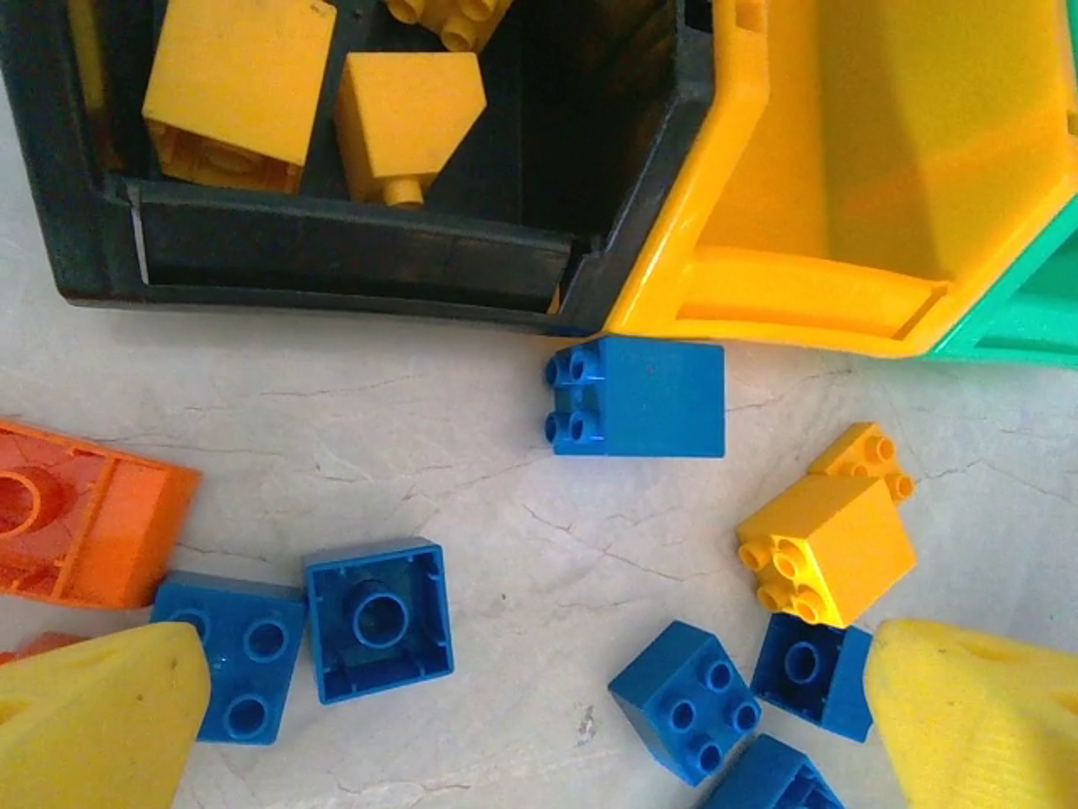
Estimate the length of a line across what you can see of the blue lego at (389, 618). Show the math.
Physical size ≈ 3.1 cm
Edges: (312, 629), (447, 610)
Apparent size = √((447 - 312)² + (629 - 610)²) = 136 px
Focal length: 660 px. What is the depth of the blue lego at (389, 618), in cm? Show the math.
Distance = focal length × physical size / apparent size = 660 × 3.1 / 136 = 15.0 cm
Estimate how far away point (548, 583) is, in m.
0.195
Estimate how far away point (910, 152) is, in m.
0.214
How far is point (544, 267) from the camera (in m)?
0.156
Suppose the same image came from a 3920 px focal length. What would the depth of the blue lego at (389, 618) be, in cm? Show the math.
Distance = focal length × physical size / apparent size = 3920 × 3.1 / 136 = 89.4 cm
